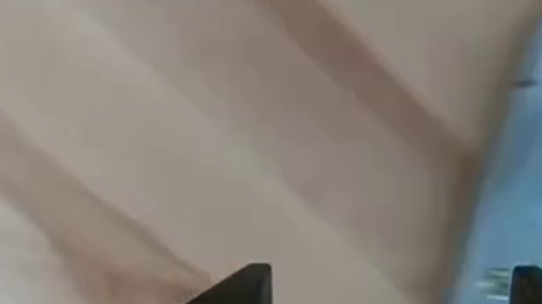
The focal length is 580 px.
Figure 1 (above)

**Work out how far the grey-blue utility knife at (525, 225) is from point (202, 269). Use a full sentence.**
Measured in 3D, the distance from the grey-blue utility knife at (525, 225) to point (202, 269) is 9.7 centimetres.

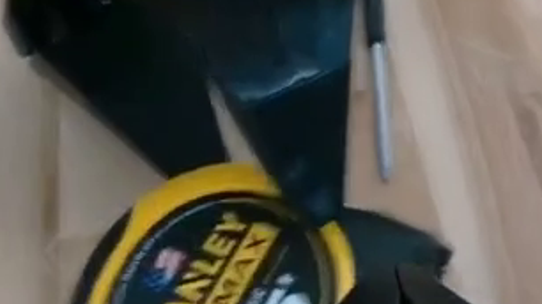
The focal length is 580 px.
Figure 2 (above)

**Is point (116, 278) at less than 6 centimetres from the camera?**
no

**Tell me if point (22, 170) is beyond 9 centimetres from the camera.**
yes

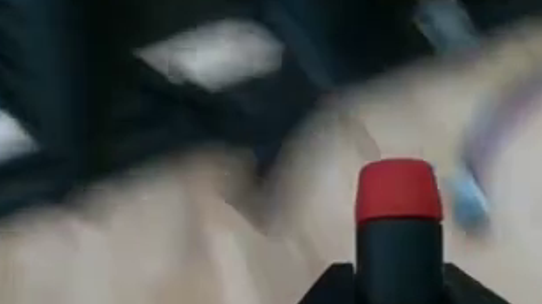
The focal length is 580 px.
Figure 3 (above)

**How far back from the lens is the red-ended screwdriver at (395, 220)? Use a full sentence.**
The red-ended screwdriver at (395, 220) lies at roughly 8.9 centimetres from the camera.

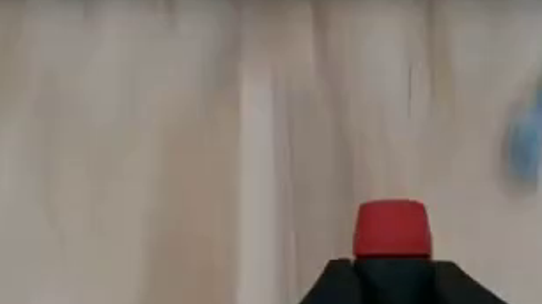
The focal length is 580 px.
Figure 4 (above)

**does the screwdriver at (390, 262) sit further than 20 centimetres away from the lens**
no

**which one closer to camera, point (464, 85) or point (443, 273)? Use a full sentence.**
Looking at point (464, 85) and point (443, 273), the camera sits closer to point (443, 273).

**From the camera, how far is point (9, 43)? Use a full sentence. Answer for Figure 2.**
Measured from the camera, point (9, 43) is 24.8 centimetres away.

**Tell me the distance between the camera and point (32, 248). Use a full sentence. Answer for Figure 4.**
Measured from the camera, point (32, 248) is 27.4 centimetres away.

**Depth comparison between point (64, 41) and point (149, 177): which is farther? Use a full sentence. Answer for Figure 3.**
Checking point (64, 41) against point (149, 177), the farther from the camera turns out to be point (149, 177).

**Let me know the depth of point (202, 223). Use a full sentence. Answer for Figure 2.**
The estimated depth of point (202, 223) from the camera is 14.6 centimetres.

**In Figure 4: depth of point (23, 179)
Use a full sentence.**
In camera coordinates, point (23, 179) has a depth of 29.8 centimetres.

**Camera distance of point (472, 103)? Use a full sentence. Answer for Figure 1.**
Point (472, 103) appears at a camera distance of 15.1 centimetres.

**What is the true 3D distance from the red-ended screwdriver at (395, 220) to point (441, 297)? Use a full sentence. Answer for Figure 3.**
Point (441, 297) lies at a distance from the red-ended screwdriver at (395, 220) of about 1.4 centimetres.

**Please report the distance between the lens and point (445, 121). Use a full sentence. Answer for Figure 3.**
Point (445, 121) sits 40.6 centimetres from the camera.

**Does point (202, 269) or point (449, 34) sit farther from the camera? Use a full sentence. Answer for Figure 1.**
Of point (202, 269) and point (449, 34), the one farther from the camera is point (202, 269).

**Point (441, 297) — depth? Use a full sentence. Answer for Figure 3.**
The distance between the lens and point (441, 297) is 8.6 centimetres.

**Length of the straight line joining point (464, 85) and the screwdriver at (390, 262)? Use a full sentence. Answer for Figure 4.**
Point (464, 85) and the screwdriver at (390, 262) are 25.7 centimetres apart.

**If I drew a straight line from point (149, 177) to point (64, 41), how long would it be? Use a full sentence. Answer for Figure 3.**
Measured point to point, point (149, 177) and point (64, 41) are 29.6 centimetres apart.

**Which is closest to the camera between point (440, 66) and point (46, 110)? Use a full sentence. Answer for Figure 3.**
In the depth comparison of point (440, 66) and point (46, 110), the closer one is point (46, 110).

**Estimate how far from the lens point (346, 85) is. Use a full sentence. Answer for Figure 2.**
The distance between the lens and point (346, 85) is 13.2 centimetres.

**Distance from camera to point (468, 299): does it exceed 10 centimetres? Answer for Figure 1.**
yes

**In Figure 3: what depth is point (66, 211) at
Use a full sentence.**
Relative to the camera, point (66, 211) sits at a depth of 44.3 centimetres.

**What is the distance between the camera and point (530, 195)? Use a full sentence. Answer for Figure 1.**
By my estimate, point (530, 195) is 14.3 centimetres from the camera.

